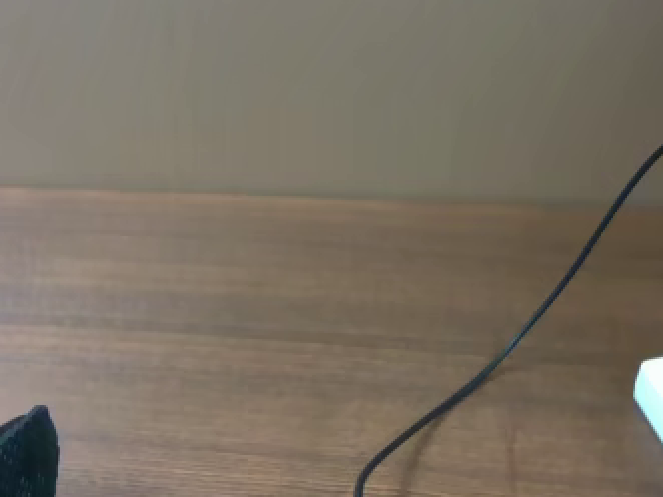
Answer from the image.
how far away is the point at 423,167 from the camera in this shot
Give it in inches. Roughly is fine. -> 24 inches
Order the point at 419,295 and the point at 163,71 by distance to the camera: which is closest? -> the point at 419,295
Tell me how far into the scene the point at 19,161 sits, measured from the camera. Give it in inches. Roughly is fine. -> 26 inches
